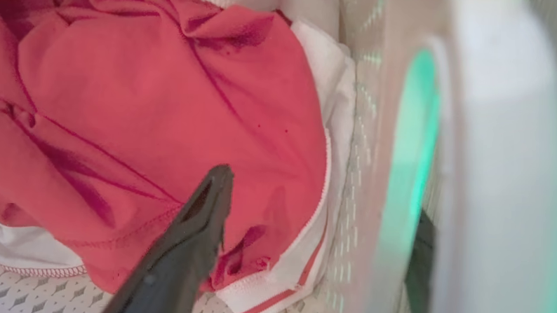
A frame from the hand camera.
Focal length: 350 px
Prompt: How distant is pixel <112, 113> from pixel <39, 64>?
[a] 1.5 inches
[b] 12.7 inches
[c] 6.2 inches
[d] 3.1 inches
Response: a

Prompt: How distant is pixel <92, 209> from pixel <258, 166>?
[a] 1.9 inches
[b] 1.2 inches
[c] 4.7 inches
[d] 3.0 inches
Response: d

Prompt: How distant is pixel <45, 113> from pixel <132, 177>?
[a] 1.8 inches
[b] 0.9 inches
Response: a

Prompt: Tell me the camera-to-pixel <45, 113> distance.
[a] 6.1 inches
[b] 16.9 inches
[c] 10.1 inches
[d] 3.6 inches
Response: a

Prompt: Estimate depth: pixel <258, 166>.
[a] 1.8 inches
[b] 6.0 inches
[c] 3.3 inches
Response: b

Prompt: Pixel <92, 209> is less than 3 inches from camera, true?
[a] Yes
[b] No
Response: b

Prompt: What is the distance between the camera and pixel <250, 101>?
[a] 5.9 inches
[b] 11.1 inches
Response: a

